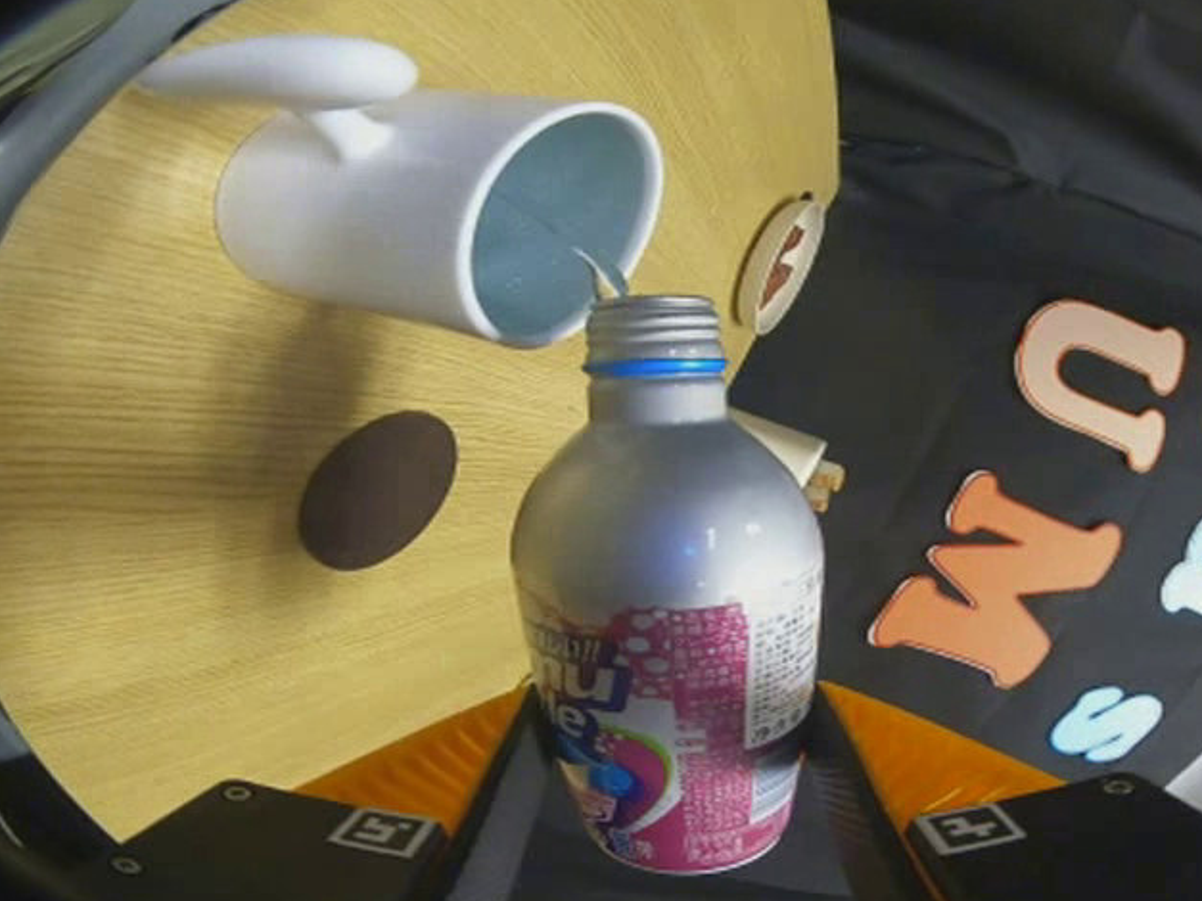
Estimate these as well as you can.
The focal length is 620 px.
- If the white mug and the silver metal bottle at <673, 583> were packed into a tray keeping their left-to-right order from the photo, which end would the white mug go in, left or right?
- left
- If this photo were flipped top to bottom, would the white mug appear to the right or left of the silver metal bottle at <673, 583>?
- left
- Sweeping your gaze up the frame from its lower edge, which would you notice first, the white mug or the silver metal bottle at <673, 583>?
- the silver metal bottle
